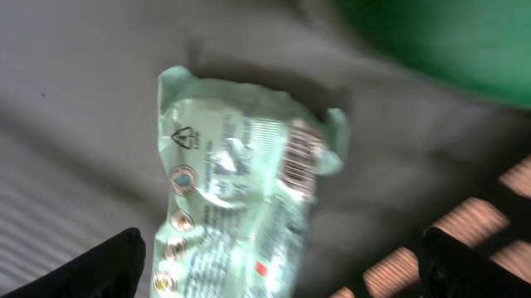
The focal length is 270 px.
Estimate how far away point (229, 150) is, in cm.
10.2
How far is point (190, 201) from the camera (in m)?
0.108
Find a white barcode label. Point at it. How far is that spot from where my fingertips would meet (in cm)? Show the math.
Where the fingertips would meet: pixel (263, 244), depth ≈ 9.5 cm
White barcode label: pixel (304, 143), depth ≈ 10.1 cm
Ahead = object depth − fingertip depth = 10.1 − 9.5 = 0.6 cm
Right of the fingertips ≈ 1.5 cm
Down from the fingertips ≈ -3.6 cm
Straight-line distance = √(ahead² + right² + down²) = √(0.6² + 1.5² + (-3.6)²) = 3.9 cm
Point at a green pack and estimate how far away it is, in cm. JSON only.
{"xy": [247, 147], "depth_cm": 10.1}
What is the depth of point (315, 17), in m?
0.102
